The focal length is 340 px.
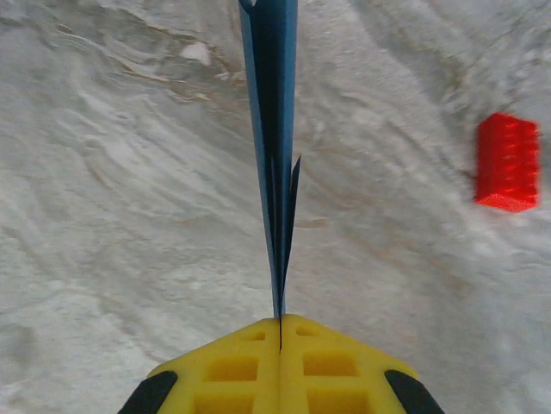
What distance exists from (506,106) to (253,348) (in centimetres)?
28.6

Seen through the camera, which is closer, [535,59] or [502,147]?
[502,147]

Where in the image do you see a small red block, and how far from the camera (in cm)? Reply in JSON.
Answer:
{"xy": [508, 163], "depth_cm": 22.0}

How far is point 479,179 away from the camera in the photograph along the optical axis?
0.233 metres

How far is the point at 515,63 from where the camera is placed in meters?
0.275

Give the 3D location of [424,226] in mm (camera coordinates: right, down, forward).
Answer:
(98, 13, 224)

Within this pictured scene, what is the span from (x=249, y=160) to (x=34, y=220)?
0.134 m

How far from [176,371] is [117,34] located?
0.836ft

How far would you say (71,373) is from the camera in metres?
0.178

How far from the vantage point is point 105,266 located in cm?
19.5

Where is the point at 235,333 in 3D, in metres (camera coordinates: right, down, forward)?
(-0.010, 0.030, 0.081)

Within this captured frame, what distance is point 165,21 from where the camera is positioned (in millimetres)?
249

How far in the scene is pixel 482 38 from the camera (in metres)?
0.279

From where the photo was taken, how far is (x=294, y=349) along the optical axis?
0.072 metres

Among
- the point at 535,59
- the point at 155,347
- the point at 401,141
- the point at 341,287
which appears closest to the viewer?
the point at 155,347

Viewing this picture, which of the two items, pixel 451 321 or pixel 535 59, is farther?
pixel 535 59

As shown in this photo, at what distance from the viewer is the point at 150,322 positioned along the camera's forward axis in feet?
0.621

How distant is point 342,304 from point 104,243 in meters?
0.147
